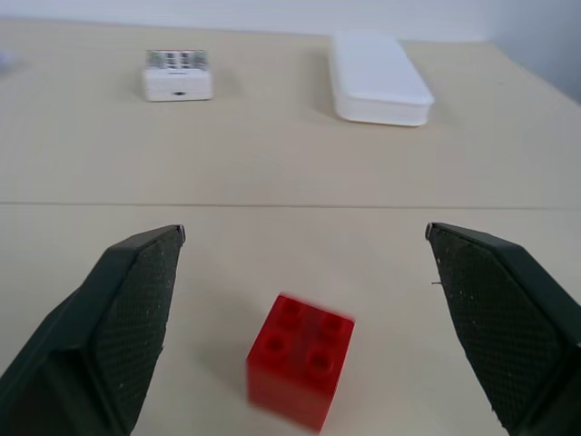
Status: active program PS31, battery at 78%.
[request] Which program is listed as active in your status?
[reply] PS31
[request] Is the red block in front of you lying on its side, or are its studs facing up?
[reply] The red block is upright, with its studs facing up.
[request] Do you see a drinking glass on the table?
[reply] No, there isn't one.
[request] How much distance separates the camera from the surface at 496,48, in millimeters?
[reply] 567 millimeters.
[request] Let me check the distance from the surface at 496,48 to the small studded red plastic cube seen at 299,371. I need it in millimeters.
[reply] 640 millimeters.
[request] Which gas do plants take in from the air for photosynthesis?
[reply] Carbon dioxide
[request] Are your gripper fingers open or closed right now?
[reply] My gripper is open, with its fingers spread wide apart.
